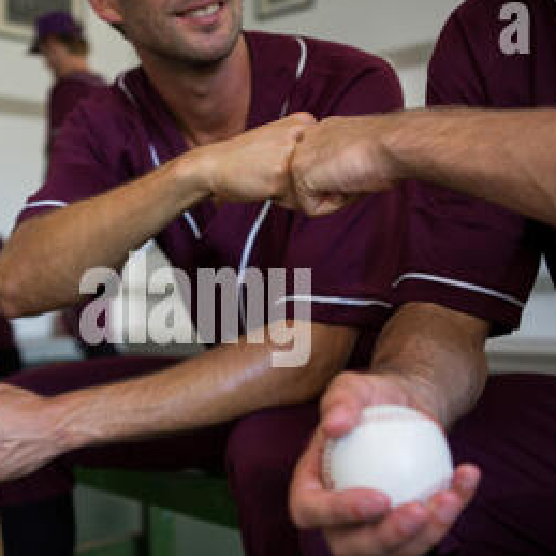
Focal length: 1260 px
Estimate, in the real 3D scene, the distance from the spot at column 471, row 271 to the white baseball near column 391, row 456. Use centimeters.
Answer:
24.1 cm
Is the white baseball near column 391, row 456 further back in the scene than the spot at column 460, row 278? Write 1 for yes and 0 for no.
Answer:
0
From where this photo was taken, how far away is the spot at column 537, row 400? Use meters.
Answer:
0.896 m
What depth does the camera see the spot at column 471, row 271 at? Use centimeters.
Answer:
95.6 cm
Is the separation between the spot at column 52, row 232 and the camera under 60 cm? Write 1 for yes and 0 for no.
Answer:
0
